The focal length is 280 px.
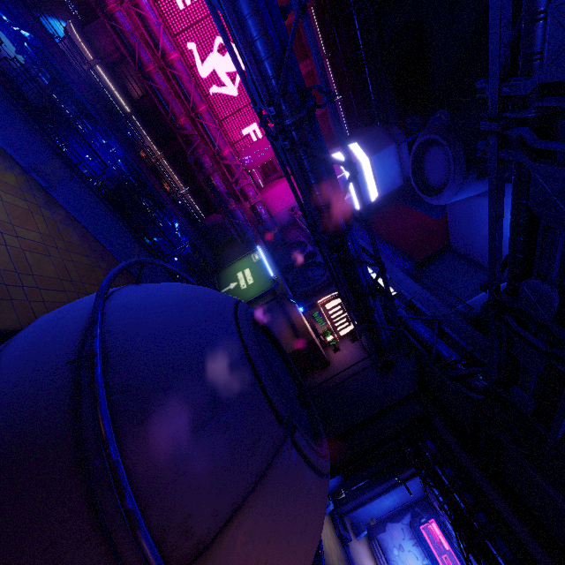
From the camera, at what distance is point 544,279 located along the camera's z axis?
233 inches

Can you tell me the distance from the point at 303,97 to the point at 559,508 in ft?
52.3

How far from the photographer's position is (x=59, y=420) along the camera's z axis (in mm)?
3445

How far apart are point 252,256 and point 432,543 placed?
31885 millimetres

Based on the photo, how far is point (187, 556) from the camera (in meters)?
3.25

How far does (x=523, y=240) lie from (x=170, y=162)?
38.1m

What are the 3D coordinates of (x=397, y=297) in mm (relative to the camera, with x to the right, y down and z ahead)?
(9080, 1148, 22266)

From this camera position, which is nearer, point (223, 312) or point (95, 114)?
point (223, 312)

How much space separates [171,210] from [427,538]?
39.4 m

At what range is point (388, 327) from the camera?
15.8 metres

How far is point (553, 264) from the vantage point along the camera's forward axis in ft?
18.0

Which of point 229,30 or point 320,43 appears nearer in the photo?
point 229,30

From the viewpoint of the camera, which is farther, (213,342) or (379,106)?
(379,106)

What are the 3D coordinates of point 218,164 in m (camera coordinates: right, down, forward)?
(-8.58, -15.80, 37.88)

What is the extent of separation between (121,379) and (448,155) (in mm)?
24440

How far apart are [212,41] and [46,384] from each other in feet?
125

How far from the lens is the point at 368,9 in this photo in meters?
37.7

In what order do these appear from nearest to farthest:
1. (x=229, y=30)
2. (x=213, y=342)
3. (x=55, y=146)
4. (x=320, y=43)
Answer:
(x=213, y=342), (x=229, y=30), (x=55, y=146), (x=320, y=43)

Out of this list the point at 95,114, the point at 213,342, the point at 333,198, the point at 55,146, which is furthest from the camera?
the point at 95,114

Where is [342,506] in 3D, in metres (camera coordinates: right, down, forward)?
(4.49, 16.85, 21.27)

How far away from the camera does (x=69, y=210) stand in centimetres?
1138

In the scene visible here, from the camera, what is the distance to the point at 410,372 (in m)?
17.7

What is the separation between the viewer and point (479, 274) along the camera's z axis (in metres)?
28.3
